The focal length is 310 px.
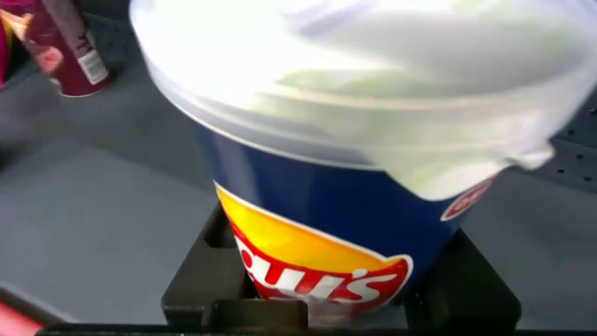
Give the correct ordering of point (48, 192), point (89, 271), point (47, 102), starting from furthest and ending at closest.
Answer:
1. point (47, 102)
2. point (48, 192)
3. point (89, 271)

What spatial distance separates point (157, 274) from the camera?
23.8 cm

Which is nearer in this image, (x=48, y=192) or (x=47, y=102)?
(x=48, y=192)

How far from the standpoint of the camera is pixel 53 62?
32.4 centimetres

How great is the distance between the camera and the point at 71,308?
219 millimetres

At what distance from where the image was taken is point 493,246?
273mm

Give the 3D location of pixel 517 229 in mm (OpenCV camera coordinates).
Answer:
(205, 56, 286)

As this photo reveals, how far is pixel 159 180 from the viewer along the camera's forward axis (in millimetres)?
298

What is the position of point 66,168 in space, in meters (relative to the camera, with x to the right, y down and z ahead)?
(-0.230, -0.001, 0.302)

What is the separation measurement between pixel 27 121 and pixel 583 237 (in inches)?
22.88

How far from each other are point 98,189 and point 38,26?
0.562 feet

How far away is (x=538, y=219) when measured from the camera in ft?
0.967

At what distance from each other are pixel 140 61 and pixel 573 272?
53.9 cm

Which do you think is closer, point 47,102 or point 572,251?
point 572,251

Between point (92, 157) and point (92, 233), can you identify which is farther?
point (92, 157)

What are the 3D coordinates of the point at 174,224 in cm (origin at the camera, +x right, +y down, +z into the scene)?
(-10.9, 4.8, 26.8)

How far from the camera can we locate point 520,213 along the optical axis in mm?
298

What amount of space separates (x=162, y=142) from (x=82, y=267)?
0.143 metres

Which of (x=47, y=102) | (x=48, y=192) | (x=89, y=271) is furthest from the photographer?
(x=47, y=102)

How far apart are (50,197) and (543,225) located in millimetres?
461

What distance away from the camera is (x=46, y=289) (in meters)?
0.227

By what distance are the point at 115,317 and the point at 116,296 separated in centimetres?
1.6

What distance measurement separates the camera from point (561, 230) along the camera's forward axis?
0.949ft
